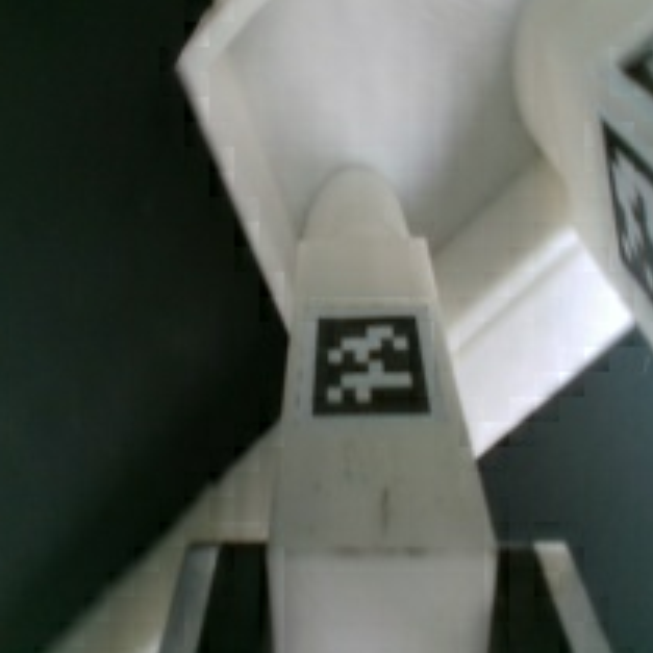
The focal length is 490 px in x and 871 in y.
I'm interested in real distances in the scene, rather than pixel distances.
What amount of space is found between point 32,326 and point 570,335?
155mm

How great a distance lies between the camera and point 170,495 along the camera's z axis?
173 mm

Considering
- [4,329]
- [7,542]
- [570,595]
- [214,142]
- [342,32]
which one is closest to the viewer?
[570,595]

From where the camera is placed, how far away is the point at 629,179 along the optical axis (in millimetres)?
87

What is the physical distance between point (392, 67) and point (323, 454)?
8.3 centimetres

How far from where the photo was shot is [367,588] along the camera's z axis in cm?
6.4

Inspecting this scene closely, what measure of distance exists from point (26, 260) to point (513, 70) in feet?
0.470

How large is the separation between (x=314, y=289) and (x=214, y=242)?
6.2 cm

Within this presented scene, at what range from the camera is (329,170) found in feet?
0.465

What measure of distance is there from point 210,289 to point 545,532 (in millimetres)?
133

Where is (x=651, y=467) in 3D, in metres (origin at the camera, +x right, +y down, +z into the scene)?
(0.120, 0.029, 0.181)

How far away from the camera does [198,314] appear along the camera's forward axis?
15.4 centimetres

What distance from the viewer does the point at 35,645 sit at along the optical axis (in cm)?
19.0

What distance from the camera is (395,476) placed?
0.070 m

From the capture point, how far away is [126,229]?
0.479 ft

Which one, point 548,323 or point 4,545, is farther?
point 4,545

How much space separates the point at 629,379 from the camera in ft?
0.555

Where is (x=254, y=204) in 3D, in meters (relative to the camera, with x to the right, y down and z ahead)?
(-0.017, -0.016, 0.119)

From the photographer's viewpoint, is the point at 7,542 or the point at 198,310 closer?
the point at 198,310

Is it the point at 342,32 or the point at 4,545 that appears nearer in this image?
the point at 342,32

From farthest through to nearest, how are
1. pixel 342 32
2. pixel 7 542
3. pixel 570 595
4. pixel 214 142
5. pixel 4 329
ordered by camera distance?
pixel 7 542
pixel 4 329
pixel 342 32
pixel 214 142
pixel 570 595

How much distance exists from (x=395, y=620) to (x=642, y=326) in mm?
66

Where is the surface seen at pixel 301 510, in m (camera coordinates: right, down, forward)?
(-0.003, 0.014, 0.067)
